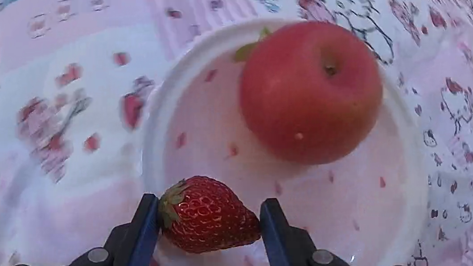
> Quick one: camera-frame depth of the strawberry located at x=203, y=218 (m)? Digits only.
0.102
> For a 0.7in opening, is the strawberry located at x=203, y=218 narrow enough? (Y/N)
N
